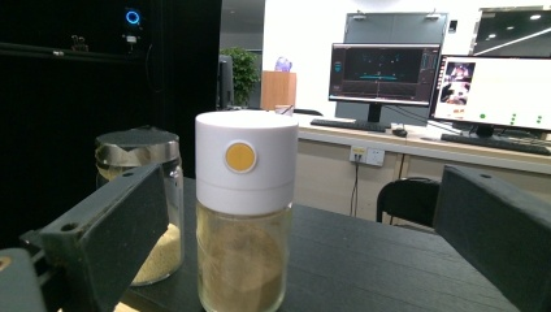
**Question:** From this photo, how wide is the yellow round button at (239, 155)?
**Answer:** ~1.4cm.

